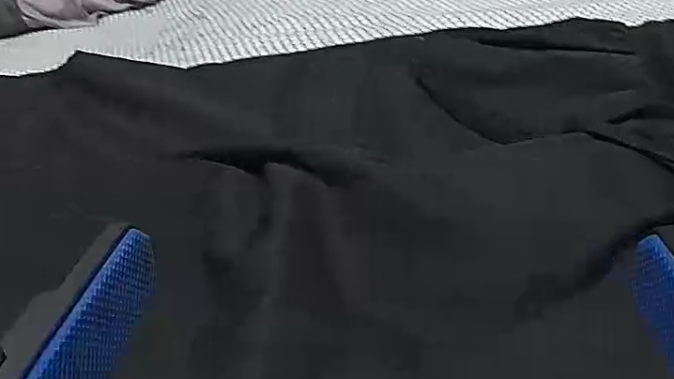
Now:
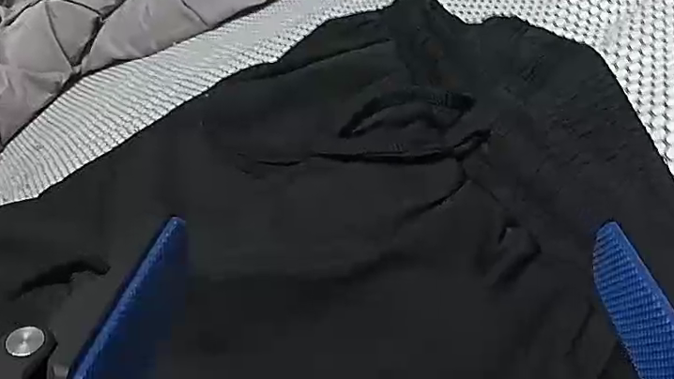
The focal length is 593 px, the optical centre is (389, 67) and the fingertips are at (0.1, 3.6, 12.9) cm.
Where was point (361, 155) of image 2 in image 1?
[625, 153]
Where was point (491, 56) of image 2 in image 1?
out of view
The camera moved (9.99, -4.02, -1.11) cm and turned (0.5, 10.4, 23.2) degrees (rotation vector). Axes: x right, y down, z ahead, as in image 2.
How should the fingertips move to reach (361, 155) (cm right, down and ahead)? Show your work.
In image 1: (625, 153)
Lens distortion: too large to triangulate
Depth by eye ≈ 32.5 cm
Right of the camera = (x - centre x) · depth / focal length = (361 - 389) · 32.5 / 593 = -1.5 cm
Down from the camera = (y - centre y) · depth / focal length = (155 - 67) · 32.5 / 593 = 4.8 cm
Offset = (right, down, depth) - fingertips = (-1.5, 4.8, 32.5) - (0.1, 3.6, 12.9) = (-1.6, 1.2, 19.6) cm
If I closed now, would that point be between the fingertips? no
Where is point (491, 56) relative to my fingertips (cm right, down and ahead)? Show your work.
In image 1: out of view, so can't triangulate
Depth by eye ≈ 37.5 cm
Right of the camera = (x - centre x) · depth / focal length = (491 - 389) · 37.5 / 593 = 6.5 cm
Down from the camera = (y - centre y) · depth / focal length = (56 - 67) · 37.5 / 593 = -0.7 cm
Offset = (right, down, depth) - fingertips = (6.5, -0.7, 37.5) - (0.1, 3.6, 12.9) = (6.4, -4.3, 24.6) cm
If I closed now, would that point be between the fingertips? no
